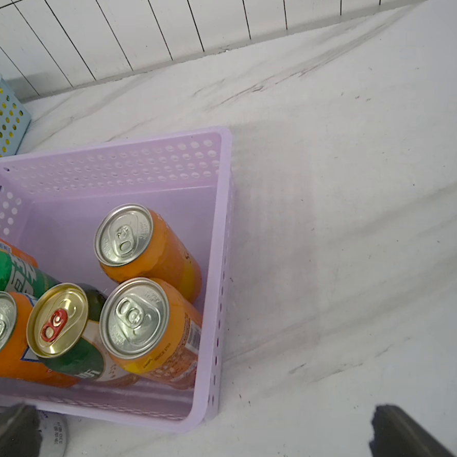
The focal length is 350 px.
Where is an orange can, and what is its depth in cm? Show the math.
Position in the image: (151, 321)
Opposite edges: (99, 324), (199, 338)
Size in pixels = sqrt((199 - 99)**2 + (338 - 324)**2) = 101 px
Real size ~ 7.3 cm
Depth = focal length * real size / size in pixels = 350 * 7.3 / 101 = 25.3 cm
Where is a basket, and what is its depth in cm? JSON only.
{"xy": [40, 199], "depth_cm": 49.8}
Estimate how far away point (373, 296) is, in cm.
31.0
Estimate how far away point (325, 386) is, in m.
0.291
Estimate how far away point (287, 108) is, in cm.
44.1
